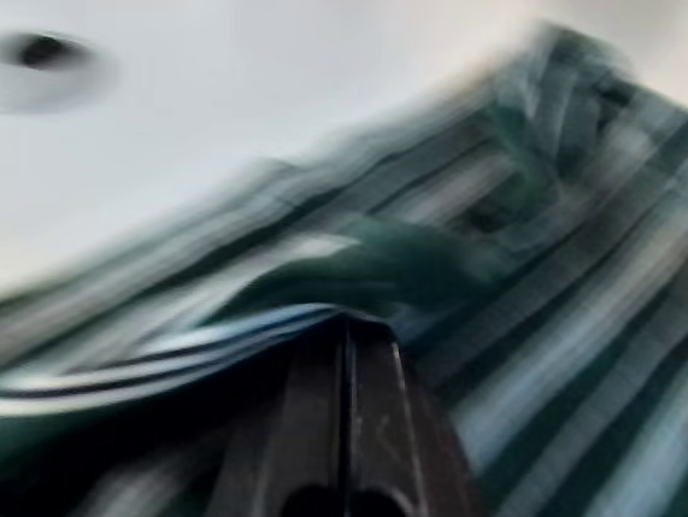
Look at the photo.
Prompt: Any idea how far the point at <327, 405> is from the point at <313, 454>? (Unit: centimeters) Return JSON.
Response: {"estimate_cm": 0.9}

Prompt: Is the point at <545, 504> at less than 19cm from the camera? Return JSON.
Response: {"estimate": true}

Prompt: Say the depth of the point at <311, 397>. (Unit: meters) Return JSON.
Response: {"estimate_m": 0.062}

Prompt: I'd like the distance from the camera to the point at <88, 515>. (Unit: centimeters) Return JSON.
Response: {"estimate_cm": 6.7}

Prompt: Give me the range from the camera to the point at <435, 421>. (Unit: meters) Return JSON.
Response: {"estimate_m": 0.060}

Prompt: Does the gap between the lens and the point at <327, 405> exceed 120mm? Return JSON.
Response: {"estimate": false}

